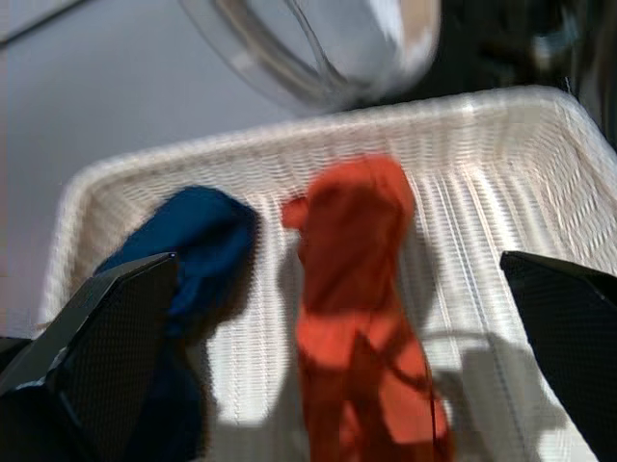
Work out how far point 221,430 is from point 349,407. Give it in inches. Digits only. -> 4.3
Do you have the red garment in sight? Reply YES or NO. -> YES
Let me know the depth of point 303,232. Give it in inches. Digits only. -> 12.6
